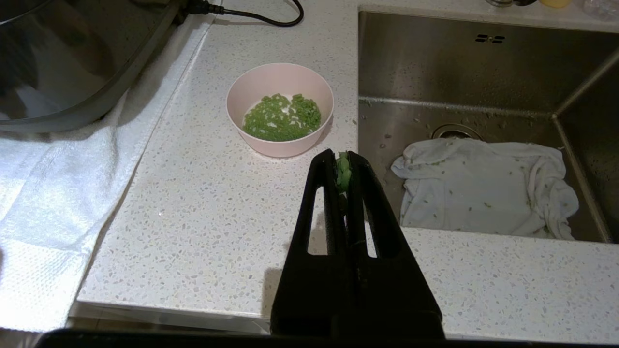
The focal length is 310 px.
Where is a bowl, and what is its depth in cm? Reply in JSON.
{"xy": [287, 79], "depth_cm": 37.8}
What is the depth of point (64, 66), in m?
0.265
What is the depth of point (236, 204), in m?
0.317
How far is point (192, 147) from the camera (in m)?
0.351
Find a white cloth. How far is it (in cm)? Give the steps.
Position in the image: (486, 187)
Edges: (405, 180), (574, 193)
Size in pixels = √((574 - 405)² + (193 - 180)²) = 169 px
Real size ≈ 30.7 cm
Distance = focal length · real size / size in pixels = 310 · 30.7 / 169 = 56.3 cm
